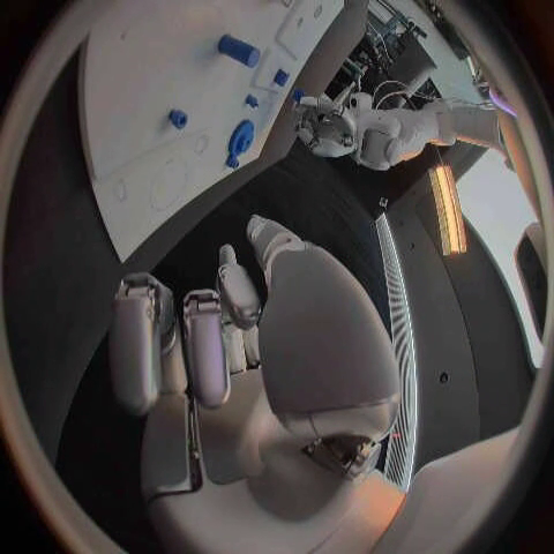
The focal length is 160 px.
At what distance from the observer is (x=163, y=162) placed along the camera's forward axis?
0.423 ft

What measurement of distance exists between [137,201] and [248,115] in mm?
211

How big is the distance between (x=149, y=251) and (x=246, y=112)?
245 mm

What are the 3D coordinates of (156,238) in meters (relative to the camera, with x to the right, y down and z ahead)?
(-0.190, -0.051, 0.211)

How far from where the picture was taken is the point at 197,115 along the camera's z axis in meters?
0.128

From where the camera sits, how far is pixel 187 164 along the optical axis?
171 millimetres

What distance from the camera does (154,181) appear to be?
13.4cm

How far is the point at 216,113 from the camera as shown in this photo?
15.1 centimetres

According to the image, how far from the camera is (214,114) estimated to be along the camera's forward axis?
14.8 centimetres

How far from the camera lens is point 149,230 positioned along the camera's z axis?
173 millimetres

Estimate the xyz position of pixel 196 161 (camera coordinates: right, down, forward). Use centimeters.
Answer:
(-10.8, -13.3, 18.4)

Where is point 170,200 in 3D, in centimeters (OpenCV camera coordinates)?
(-14.4, -8.7, 18.3)

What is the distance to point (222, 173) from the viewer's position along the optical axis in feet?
0.914

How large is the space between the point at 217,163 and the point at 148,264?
189 mm

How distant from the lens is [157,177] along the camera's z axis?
0.134 metres

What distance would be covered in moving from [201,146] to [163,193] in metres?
0.072

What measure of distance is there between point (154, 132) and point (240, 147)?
182 mm
